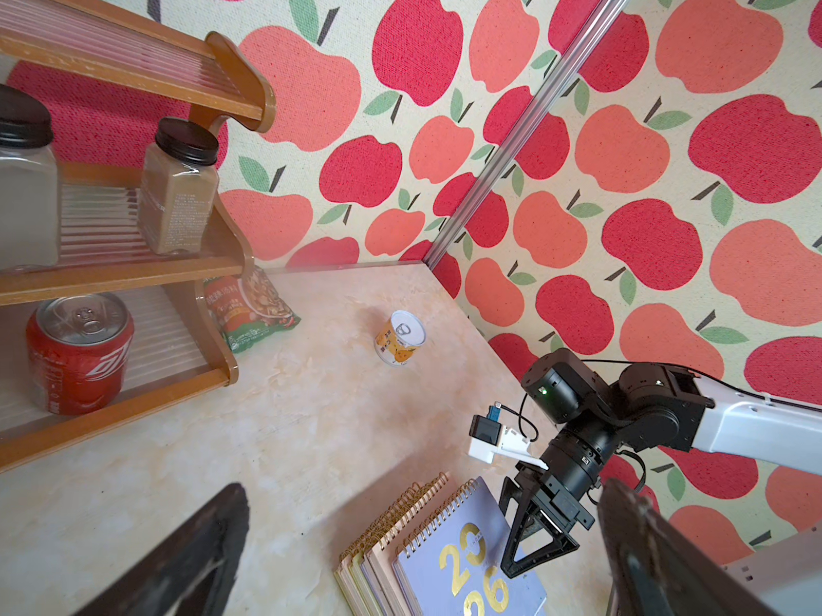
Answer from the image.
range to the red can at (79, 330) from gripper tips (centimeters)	32
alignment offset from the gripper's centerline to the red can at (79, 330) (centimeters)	27 to the left; 5 down
